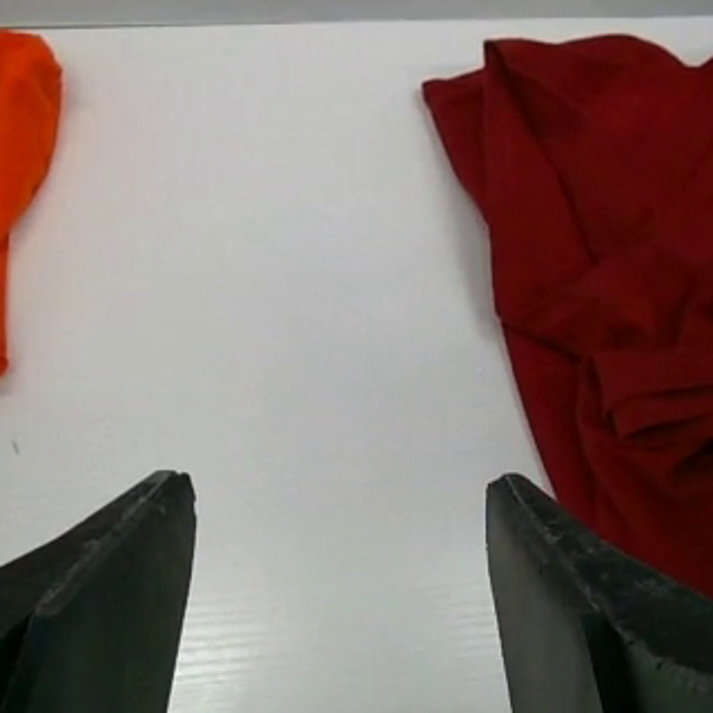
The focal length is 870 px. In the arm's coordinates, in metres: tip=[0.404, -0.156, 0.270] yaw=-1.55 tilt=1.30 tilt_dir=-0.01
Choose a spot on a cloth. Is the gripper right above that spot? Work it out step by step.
Cloth: at (678, 212)
Where the gripper would land: (303, 661)
Gap right in the picture ≈ 0.192 m
Gap up in the picture ≈ 0.226 m
Picture right, in the arm's axes = (cos(yaw), sin(yaw)) = (cos(-1.55), sin(-1.55)) = (0.021, -1.000)
Picture up, in the arm's axes = (-sin(yaw), cos(yaw)) = (1.000, 0.021)
Move = gap right * picture right + gap up * picture up = 0.192 * (0.021, -1.000) + 0.226 * (1.000, 0.021) = (0.230, -0.187) m
Target = tip + move = (0.404, -0.156) + (0.230, -0.187) = (0.634, -0.343) m
Length of the move = sqrt(0.230^2 + (-0.187)^2) = 0.296 m
Lined up (within 0.02 m)? 0.296 >= 0.02, so no
